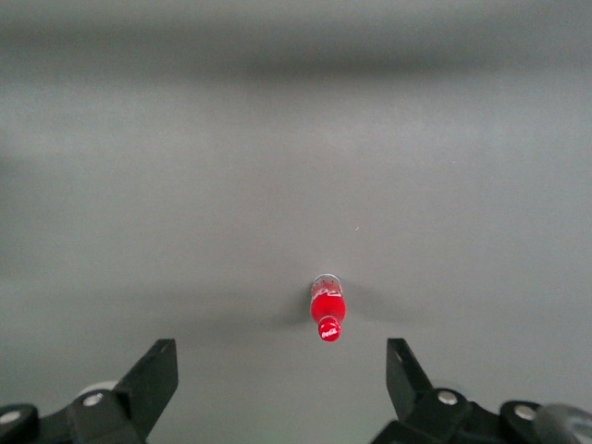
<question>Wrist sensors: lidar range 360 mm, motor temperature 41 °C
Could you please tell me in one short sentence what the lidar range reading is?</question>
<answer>The lidar range reading is 360 mm.</answer>
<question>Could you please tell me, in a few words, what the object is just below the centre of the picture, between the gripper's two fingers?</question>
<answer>A small red bottle</answer>
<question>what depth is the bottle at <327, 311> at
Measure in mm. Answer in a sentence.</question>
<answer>That's 540 mm.</answer>
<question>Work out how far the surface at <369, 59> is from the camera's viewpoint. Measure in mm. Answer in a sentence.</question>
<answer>The camera is 586 mm from the surface at <369, 59>.</answer>
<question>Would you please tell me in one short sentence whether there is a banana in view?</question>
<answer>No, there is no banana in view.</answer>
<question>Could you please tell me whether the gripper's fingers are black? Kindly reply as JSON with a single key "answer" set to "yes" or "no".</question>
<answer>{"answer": "yes"}</answer>
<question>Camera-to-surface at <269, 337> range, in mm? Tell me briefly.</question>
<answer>Approximately 652 mm.</answer>
